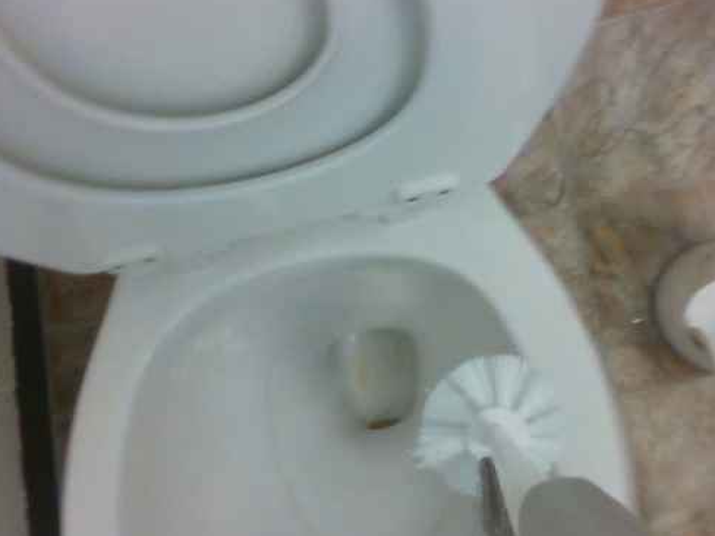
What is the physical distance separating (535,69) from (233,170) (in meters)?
0.172

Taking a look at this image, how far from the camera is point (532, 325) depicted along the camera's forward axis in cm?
55.1

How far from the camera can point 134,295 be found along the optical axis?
608 mm

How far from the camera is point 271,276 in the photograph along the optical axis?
0.609 metres

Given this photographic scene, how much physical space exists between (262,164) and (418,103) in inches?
3.94

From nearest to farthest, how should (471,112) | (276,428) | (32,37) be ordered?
1. (32,37)
2. (471,112)
3. (276,428)

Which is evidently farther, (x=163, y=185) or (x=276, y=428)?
(x=276, y=428)

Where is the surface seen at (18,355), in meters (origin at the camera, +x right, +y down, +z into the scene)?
(-0.350, 0.090, 0.941)

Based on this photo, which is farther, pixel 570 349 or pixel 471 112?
pixel 570 349

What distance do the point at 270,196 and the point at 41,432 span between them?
56.8cm

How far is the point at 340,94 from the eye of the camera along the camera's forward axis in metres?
0.436

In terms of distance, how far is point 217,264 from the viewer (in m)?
0.602

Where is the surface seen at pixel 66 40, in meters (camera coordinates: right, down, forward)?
(-0.124, -0.098, 0.389)

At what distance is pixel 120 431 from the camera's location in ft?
1.941

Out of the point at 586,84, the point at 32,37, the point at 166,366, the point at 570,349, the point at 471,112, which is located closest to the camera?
the point at 32,37

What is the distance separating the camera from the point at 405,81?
0.427 m

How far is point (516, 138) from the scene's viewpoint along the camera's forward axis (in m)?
0.485

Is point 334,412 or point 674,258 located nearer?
point 334,412

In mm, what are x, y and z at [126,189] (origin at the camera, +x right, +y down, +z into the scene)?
(-126, -43, 494)

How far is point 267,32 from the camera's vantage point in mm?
397

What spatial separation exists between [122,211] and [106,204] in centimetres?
1.2

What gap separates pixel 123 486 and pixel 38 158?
0.236m
